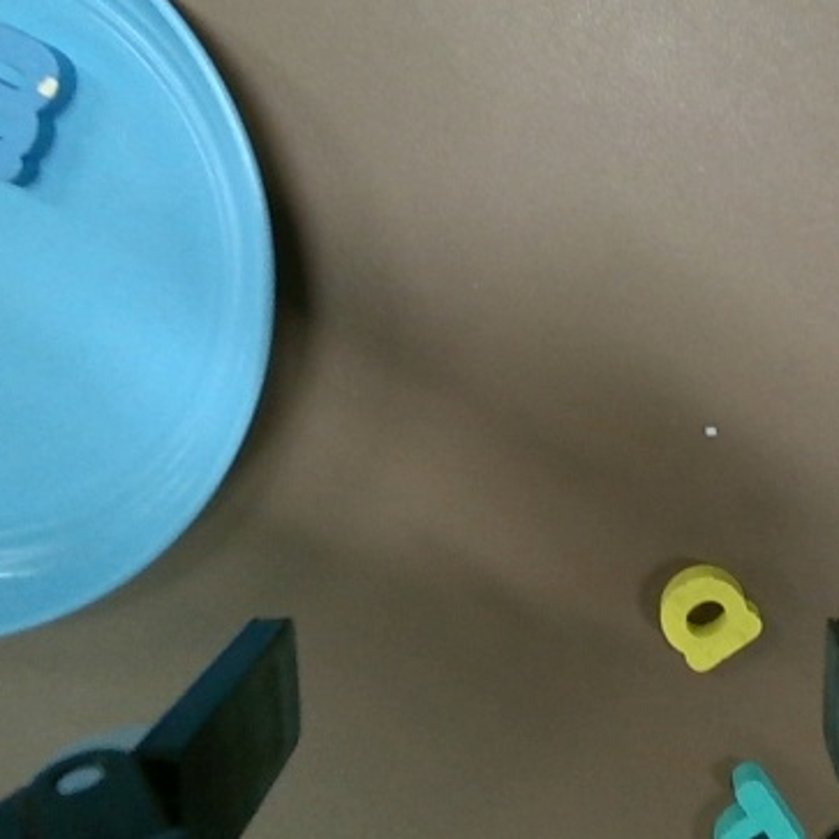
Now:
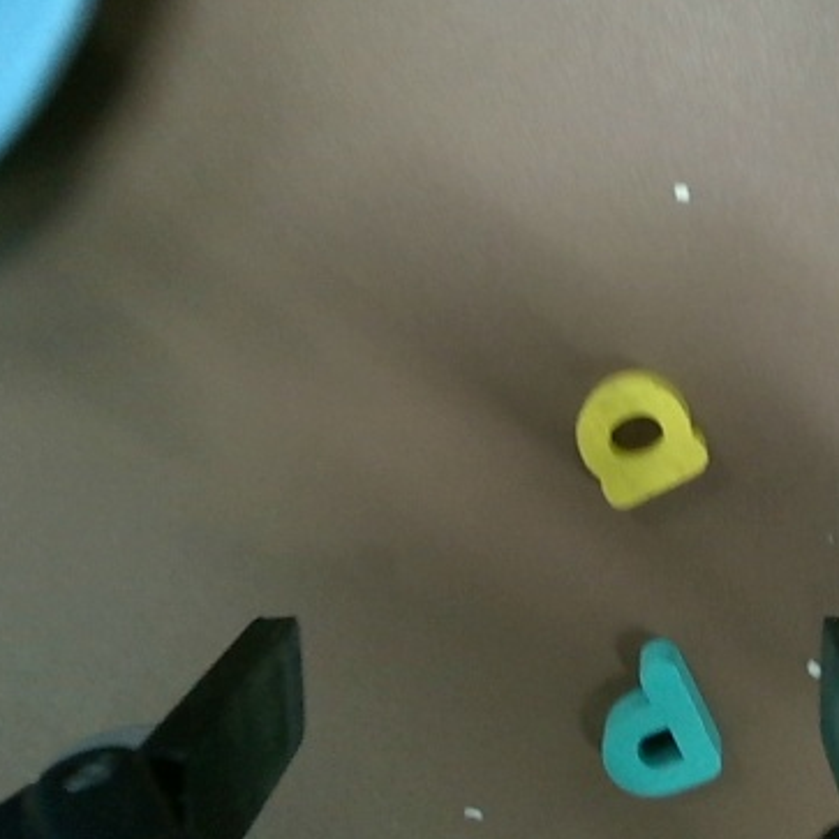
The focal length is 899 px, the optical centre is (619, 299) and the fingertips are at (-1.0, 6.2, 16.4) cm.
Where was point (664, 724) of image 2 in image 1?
[760, 829]
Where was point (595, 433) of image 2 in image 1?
[674, 620]
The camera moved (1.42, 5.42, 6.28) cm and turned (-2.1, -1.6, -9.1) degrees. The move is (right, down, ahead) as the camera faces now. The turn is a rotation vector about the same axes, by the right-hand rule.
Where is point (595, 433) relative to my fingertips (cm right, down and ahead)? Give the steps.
Match in image 1: (674, 620)
Lens distortion: small
Corrected for the turn = (674, 620) rotated by (2.1, 1.6, 9.1) degrees = (650, 590)
Disparity in y = 590 − 433 = 157 px
Pixels from centre = 590 − 299 = 291 px
Depth = (focal length × move down − pixels from centre × move ahead) / disparity = (899 × 5.42 − 291 × 6.28) / 157 = (4872.58 − 1827.48) / 157 = 3045.1 / 157 = 19.4 cm
Right of the camera = (x − centre x) × depth / focal length = (595 − 619) × 19.4 / 899 = -0.5 cm
Down from the camera = (y − centre y) × depth / focal length = (433 − 299) × 19.4 / 899 = 2.9 cm
Offset = (right, down, depth) − fingertips = (-0.5, 2.9, 19.4) − (-1.0, 6.2, 16.4) = (0.5, -3.3, 3.0) cm
Would the fingertips close on that exact spot? no
